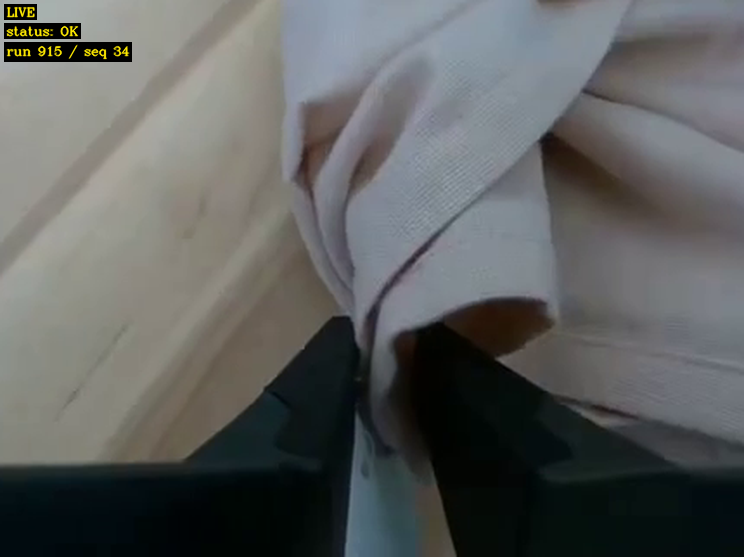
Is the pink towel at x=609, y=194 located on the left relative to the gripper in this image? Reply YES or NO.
NO
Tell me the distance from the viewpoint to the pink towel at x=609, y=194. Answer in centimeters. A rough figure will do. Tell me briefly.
About 13 cm from the camera.
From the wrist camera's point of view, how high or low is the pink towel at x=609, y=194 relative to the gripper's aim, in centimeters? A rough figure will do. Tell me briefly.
Roughly 2 cm up.
